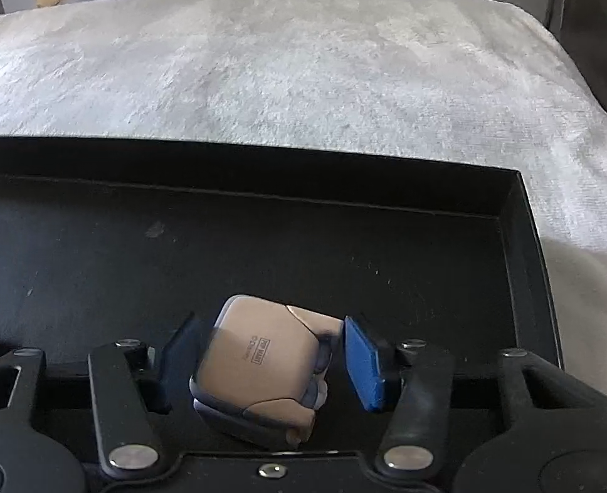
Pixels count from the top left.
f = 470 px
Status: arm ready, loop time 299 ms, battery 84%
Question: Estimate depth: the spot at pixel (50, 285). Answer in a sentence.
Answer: The camera is separated from the spot at pixel (50, 285) by 0.200 m.

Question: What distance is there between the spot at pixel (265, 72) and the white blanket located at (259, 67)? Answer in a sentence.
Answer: The white blanket located at (259, 67) lies at a distance from the spot at pixel (265, 72) of about 0.010 m.

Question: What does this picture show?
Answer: A gripper's open jaws are positioned around a small rounded, cube-shaped object in a tray, with soft fabric behind it.

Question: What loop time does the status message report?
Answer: The reported loop time is 299 ms.

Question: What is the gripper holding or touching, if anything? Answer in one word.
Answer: Cube

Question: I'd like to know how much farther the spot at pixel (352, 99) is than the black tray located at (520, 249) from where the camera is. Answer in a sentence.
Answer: Depth-wise, the spot at pixel (352, 99) exceeds the black tray located at (520, 249) by 0.132 m.

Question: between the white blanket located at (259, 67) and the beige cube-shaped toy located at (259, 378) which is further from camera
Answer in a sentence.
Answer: When the white blanket located at (259, 67) and the beige cube-shaped toy located at (259, 378) are compared by camera distance, the farther is the white blanket.

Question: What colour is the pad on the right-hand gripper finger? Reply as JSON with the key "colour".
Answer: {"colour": "blue"}

